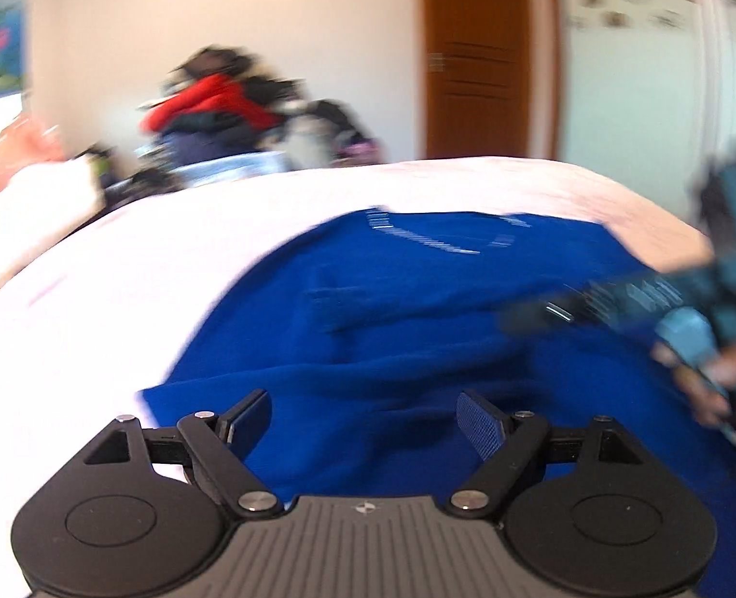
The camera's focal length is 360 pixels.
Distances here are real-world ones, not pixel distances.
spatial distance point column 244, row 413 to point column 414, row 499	7.1 cm.
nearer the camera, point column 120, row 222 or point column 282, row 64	Point column 120, row 222.
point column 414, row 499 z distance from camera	5.8 cm.
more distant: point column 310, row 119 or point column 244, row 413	Point column 310, row 119.
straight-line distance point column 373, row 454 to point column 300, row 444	3.8 cm.
